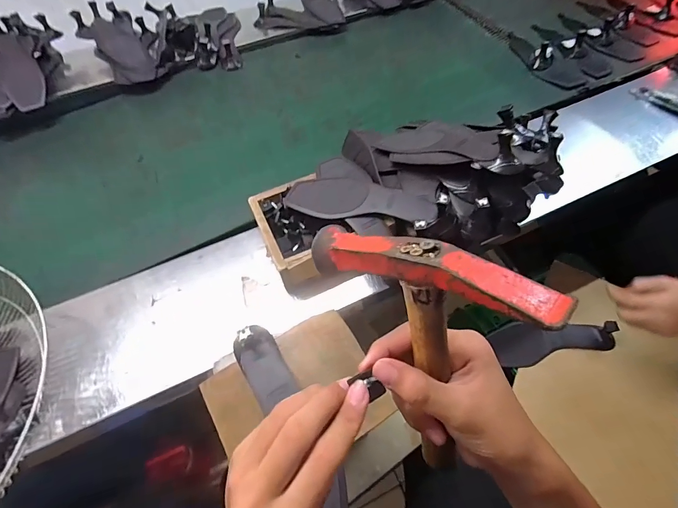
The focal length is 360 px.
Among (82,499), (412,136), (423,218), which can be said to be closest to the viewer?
(423,218)

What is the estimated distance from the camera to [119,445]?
912mm

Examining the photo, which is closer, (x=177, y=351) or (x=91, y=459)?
(x=177, y=351)

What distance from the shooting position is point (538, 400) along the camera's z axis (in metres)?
0.884

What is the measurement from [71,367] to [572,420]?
3.272ft

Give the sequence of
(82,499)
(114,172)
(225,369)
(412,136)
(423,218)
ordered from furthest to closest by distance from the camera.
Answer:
(82,499), (114,172), (412,136), (423,218), (225,369)

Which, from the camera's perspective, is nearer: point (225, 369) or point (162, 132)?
point (225, 369)

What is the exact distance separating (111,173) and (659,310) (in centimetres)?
98.6

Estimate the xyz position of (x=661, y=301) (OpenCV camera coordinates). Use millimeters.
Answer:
(455, 68, 506)

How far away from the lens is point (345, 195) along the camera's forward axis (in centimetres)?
53.9

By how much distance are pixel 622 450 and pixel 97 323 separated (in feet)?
3.408

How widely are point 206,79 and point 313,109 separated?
0.296 m

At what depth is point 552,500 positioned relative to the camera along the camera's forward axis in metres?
0.246

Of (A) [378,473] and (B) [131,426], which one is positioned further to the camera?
(B) [131,426]

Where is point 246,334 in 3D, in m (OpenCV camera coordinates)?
(-0.107, 0.093, 0.415)

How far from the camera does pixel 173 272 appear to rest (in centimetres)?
55.1

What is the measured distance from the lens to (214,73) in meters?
0.883

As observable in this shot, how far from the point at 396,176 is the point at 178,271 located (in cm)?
37.2

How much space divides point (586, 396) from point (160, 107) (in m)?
1.160

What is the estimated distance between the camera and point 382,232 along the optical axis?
50.9cm

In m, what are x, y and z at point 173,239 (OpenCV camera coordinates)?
(-0.291, -0.025, 0.633)

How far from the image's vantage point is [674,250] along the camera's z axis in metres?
0.928

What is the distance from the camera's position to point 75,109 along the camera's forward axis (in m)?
0.836
